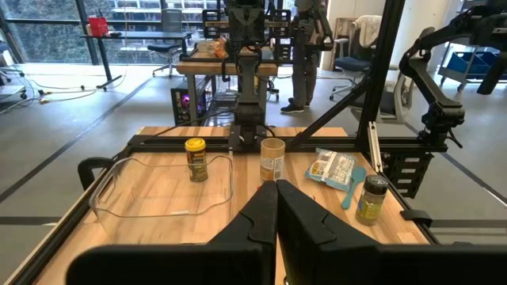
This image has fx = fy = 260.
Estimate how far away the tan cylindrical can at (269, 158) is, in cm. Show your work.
Real size ≈ 5.4 cm
Endpoints: (261, 158), (283, 159)
Size in pixels = √((283 − 261)² + (159 − 158)²) = 22 px
Distance from the camera = focal length × real size ÷ size in pixels = 260 × 5.4 ÷ 22 = 63.8 cm
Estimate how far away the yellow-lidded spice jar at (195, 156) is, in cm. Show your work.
Real size ≈ 11.5 cm
Endpoints: (194, 138), (197, 181)
Size in pixels = √((197 − 194)² + (181 − 138)²) = 43 px
Distance from the camera = focal length × real size ÷ size in pixels = 260 × 11.5 ÷ 43 = 69.5 cm
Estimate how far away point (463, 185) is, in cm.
197.1
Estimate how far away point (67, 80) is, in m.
4.28
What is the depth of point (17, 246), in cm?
152.4
